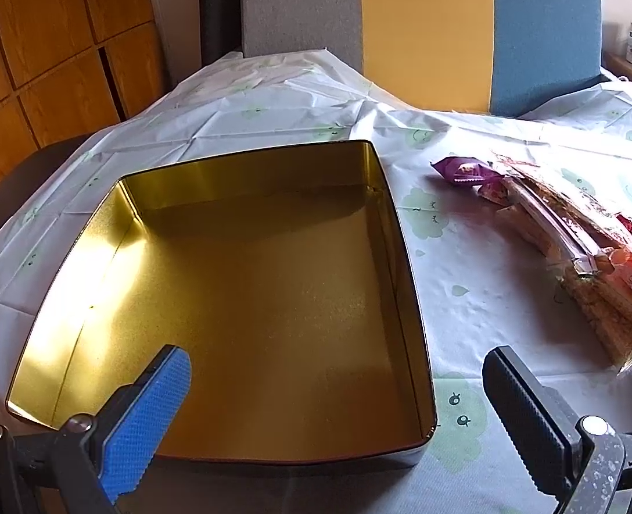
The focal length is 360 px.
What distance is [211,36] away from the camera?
39.60 inches

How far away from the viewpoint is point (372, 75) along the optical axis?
3.011 ft

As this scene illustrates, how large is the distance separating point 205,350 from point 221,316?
3.1 centimetres

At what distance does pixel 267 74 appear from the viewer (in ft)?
2.326

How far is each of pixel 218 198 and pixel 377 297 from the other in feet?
0.674

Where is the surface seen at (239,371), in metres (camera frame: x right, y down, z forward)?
(-0.053, 0.078, 0.231)

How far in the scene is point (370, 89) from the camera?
835mm

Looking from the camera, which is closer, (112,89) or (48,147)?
(48,147)

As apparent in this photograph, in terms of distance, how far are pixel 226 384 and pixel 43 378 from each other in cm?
15.4

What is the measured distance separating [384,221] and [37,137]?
40.39 inches

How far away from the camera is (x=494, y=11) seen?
28.24 inches

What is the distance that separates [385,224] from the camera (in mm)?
292

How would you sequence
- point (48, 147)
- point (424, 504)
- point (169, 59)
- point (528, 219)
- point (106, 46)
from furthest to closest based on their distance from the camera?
point (169, 59)
point (106, 46)
point (48, 147)
point (528, 219)
point (424, 504)

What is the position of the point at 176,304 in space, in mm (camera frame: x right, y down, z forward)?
(-115, 40, 278)

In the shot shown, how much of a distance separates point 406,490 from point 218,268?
0.737ft

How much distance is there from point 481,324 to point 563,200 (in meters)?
0.145

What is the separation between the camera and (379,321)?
24.4cm

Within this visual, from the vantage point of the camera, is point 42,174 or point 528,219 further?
point 42,174

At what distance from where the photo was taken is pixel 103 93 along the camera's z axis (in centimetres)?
98.2

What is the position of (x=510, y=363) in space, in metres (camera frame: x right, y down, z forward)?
(0.055, 0.031, 0.088)

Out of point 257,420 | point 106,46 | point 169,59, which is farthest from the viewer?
point 169,59

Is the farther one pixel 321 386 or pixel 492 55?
pixel 492 55

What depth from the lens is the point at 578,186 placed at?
33.8 centimetres
